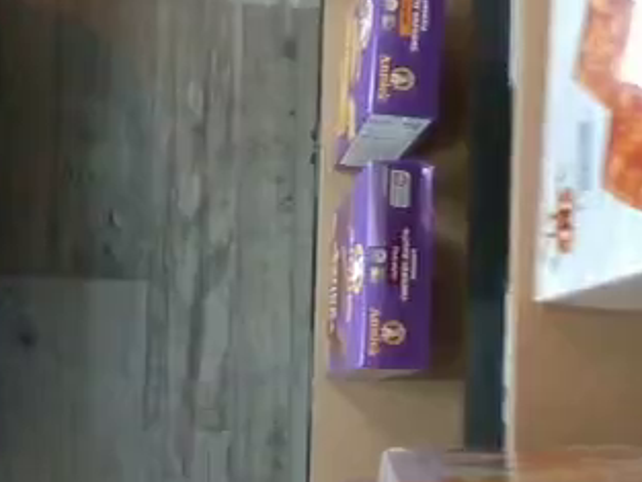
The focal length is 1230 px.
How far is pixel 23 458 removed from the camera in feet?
3.427

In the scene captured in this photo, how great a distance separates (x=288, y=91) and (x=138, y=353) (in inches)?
10.45

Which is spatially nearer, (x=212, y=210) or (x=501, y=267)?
(x=501, y=267)

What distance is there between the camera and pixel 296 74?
111.5 centimetres

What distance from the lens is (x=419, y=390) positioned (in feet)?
3.348

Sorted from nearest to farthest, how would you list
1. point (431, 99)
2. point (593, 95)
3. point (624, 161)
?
point (624, 161)
point (593, 95)
point (431, 99)

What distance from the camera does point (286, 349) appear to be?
1081 mm

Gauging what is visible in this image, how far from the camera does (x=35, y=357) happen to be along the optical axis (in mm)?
1057

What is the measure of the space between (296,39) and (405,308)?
38.4cm

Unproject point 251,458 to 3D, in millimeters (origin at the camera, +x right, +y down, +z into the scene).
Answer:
(-60, 187, 1064)

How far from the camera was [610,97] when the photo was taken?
0.984 ft

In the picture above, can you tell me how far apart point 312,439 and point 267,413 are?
7.5 cm

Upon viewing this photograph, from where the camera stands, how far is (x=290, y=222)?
3.598 feet

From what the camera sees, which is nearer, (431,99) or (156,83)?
(431,99)

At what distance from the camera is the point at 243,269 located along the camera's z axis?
3.564 feet

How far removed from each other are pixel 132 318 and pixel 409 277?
335 mm

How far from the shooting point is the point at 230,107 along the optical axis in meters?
1.105

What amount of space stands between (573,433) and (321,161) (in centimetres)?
71.6

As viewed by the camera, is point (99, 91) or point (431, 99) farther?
point (99, 91)

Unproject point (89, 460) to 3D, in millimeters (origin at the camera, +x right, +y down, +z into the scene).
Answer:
(-193, 184, 1050)

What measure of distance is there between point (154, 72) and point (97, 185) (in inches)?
4.36

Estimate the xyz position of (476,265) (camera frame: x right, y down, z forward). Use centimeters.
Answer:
(5.2, 0.8, 41.1)

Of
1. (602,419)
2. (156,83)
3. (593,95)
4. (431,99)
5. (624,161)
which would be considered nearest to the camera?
(624,161)
